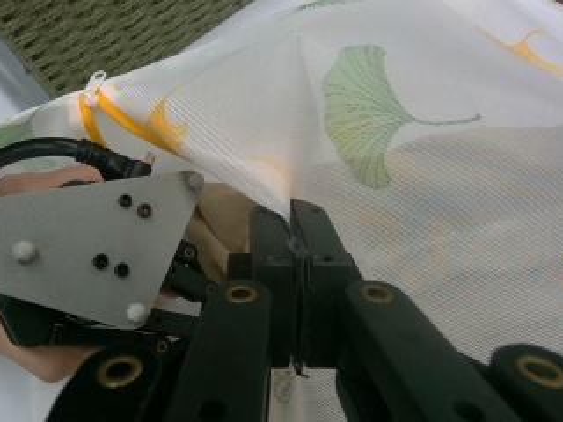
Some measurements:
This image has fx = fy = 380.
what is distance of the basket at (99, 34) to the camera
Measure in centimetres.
About 28.2 centimetres
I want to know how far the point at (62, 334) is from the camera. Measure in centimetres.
About 14.2 centimetres
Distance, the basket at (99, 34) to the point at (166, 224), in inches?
About 9.1 inches
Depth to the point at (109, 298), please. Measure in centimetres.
About 10.9 centimetres
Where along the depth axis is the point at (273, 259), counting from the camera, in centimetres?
About 8.5 centimetres
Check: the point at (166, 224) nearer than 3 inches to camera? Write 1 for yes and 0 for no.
0
